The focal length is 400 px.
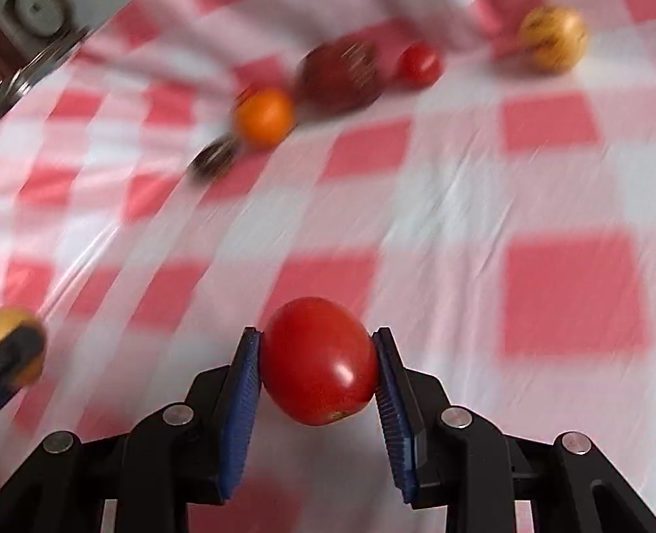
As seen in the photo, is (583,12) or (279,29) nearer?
(583,12)

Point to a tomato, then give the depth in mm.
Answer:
(319, 360), 103 mm

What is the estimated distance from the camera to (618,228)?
0.133 metres

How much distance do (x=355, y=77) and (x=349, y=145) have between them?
0.164 ft

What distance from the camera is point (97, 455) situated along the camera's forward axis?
6.8 cm

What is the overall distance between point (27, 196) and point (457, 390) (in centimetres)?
39.1

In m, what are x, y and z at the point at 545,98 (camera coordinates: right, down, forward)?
(0.131, -0.098, 0.200)

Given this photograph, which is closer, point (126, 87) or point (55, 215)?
point (55, 215)

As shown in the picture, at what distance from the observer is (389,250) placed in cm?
18.5

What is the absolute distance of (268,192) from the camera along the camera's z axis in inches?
10.50

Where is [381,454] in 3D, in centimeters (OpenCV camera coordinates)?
(1.8, 6.5, 12.7)

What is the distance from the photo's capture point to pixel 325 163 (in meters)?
0.257

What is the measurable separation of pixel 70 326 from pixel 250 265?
0.192 meters

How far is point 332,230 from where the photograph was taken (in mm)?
213

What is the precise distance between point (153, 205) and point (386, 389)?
12.84 inches

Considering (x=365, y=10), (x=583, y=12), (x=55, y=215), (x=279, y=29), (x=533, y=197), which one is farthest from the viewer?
(x=55, y=215)

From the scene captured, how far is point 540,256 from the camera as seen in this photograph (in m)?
0.145

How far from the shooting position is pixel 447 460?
0.230ft
